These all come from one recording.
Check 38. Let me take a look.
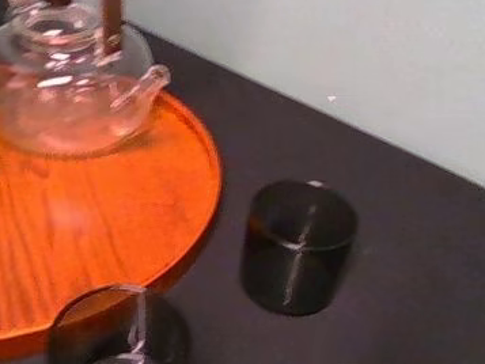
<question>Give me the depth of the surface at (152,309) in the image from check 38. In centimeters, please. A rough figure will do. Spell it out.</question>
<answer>Twenty-six centimetres.</answer>
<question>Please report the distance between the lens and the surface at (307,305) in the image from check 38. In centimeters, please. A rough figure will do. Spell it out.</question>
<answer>Thirty-two centimetres.</answer>
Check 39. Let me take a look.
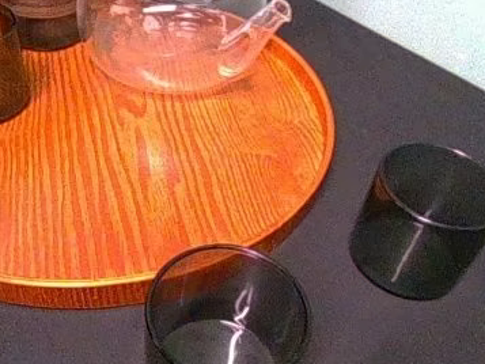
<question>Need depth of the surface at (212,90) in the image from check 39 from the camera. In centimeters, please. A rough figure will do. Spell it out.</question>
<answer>Forty-one centimetres.</answer>
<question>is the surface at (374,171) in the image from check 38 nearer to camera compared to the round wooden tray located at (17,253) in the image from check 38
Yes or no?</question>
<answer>No.</answer>
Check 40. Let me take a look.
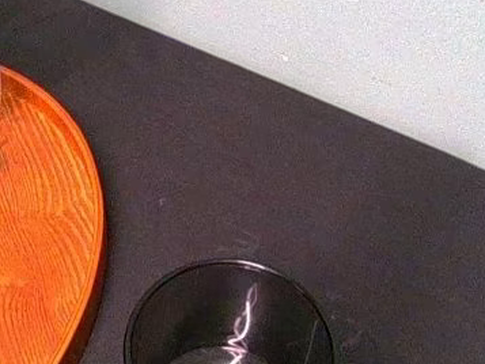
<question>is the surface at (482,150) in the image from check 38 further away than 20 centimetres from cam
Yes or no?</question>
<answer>Yes.</answer>
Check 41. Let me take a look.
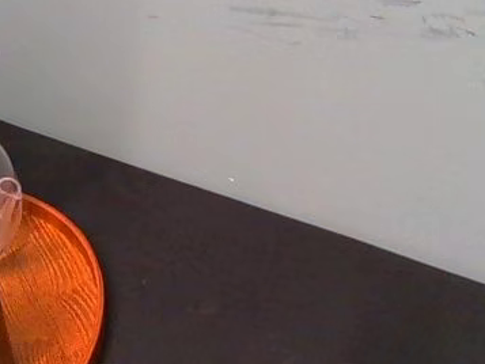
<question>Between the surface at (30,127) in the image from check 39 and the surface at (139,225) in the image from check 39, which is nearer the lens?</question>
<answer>The surface at (139,225) in the image from check 39.</answer>
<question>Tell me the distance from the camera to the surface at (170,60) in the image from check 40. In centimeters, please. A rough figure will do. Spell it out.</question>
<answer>Thirty-eight centimetres.</answer>
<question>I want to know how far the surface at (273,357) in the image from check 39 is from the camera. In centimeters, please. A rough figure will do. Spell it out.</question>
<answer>Twenty-five centimetres.</answer>
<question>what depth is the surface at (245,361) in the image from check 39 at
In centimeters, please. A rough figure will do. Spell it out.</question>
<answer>Twenty-five centimetres.</answer>
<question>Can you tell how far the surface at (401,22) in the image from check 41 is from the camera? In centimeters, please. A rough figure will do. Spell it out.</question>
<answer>Thirty-six centimetres.</answer>
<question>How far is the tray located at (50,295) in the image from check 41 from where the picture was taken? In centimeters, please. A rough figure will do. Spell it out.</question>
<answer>Thirty-four centimetres.</answer>
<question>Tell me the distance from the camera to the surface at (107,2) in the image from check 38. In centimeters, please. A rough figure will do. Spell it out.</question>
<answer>Thirty-six centimetres.</answer>
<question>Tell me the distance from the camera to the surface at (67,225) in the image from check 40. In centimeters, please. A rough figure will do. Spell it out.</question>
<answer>Twenty-five centimetres.</answer>
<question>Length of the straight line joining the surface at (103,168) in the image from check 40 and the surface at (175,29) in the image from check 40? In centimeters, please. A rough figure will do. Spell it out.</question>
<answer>Sixteen centimetres.</answer>
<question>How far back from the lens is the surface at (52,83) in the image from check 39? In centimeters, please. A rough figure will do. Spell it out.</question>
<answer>Thirty-nine centimetres.</answer>
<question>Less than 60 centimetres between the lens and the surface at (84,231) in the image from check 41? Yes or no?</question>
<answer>Yes.</answer>
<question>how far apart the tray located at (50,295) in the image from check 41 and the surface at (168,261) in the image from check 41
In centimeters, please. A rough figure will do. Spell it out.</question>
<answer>Nine centimetres.</answer>
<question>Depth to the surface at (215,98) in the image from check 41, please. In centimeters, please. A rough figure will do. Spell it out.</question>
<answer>Forty-five centimetres.</answer>
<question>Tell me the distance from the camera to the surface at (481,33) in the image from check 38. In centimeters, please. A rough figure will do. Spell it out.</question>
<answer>Forty-three centimetres.</answer>
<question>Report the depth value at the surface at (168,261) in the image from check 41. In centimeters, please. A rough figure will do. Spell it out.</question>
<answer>Thirty-nine centimetres.</answer>
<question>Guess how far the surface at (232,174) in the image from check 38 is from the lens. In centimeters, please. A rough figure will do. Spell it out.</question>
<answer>Forty-four centimetres.</answer>
